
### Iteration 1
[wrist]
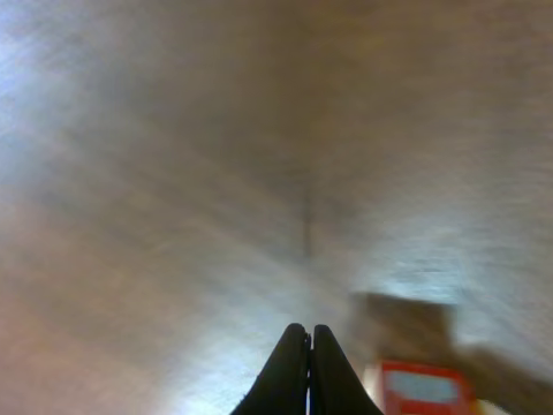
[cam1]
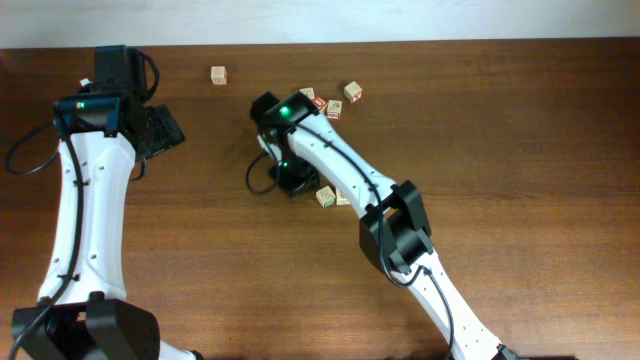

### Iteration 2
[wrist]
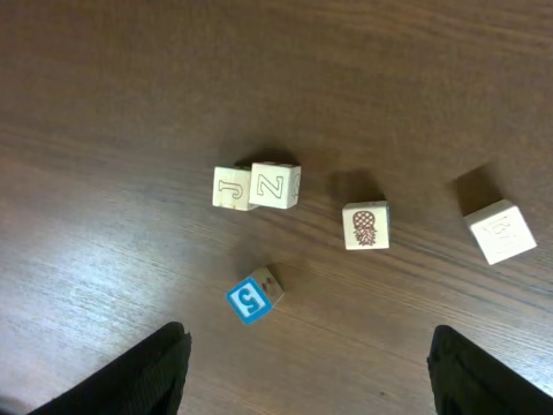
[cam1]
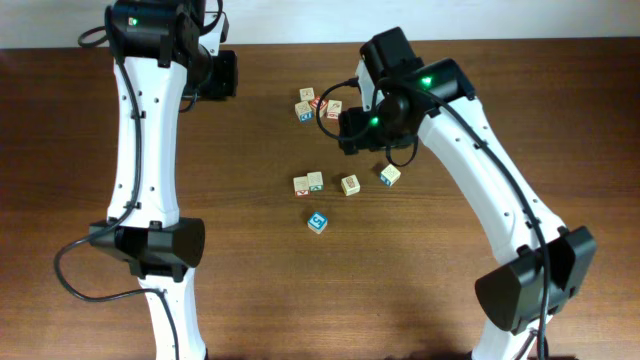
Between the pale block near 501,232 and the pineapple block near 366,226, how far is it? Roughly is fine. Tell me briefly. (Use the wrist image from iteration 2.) Roughly 9 cm in a straight line.
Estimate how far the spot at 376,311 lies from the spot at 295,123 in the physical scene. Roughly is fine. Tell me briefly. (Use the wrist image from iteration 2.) About 16 cm.
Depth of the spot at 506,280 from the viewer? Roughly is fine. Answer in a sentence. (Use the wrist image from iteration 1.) The spot at 506,280 sits about 10 cm away.
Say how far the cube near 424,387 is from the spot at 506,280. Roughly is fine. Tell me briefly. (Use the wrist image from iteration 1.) 4 cm or so.
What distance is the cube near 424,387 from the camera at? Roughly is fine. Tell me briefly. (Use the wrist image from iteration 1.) Approximately 11 cm.
